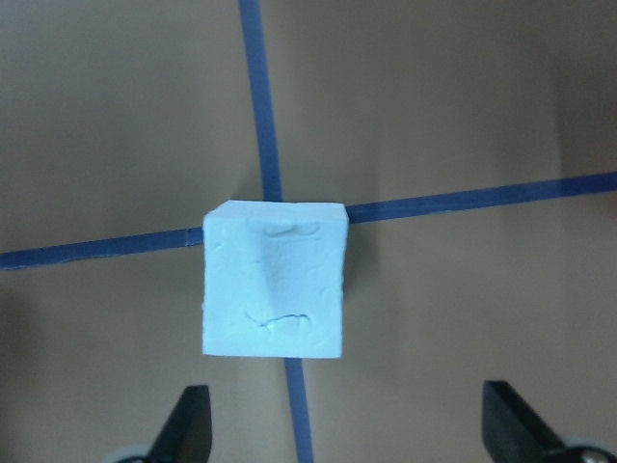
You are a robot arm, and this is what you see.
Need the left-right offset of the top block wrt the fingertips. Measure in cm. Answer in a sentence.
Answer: The side offset from the fingertips to the top block works out to 2.6 centimeters to the left.
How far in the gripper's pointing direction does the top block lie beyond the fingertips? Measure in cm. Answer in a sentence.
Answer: The approach-axis offset between the TCP and the top block is 2.7 centimeters.
